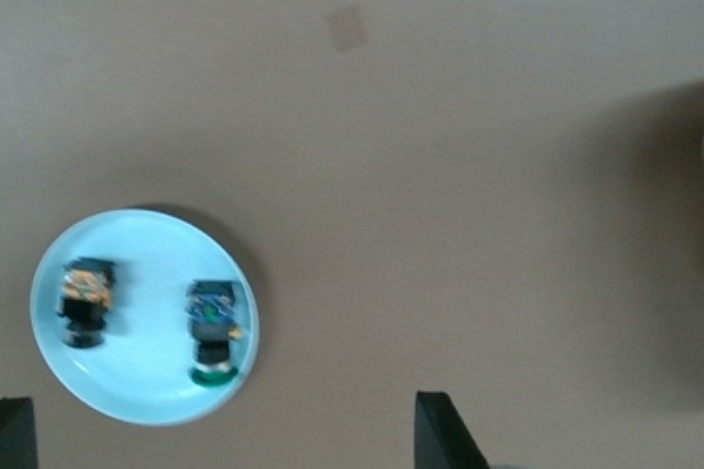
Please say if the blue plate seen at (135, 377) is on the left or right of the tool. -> left
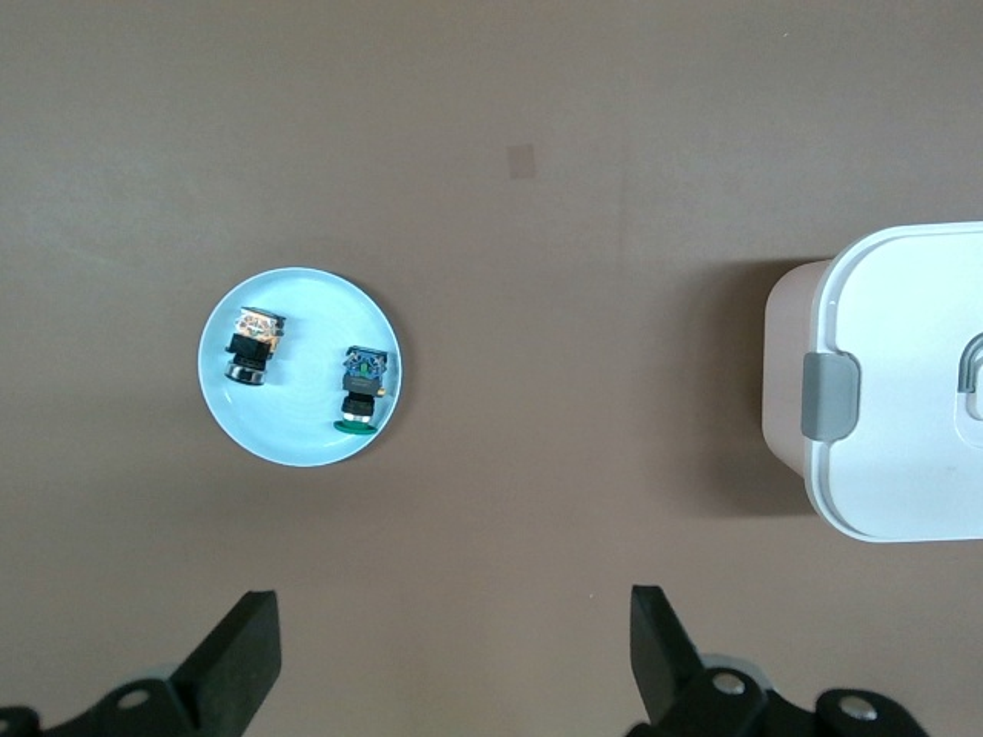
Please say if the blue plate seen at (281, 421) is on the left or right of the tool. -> left
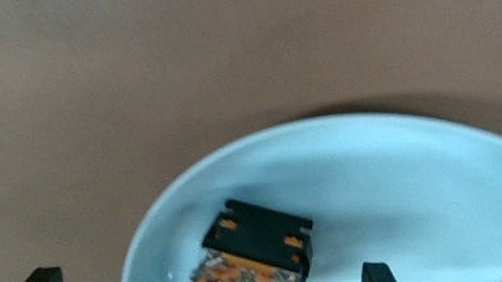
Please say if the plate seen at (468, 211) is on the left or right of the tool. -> right
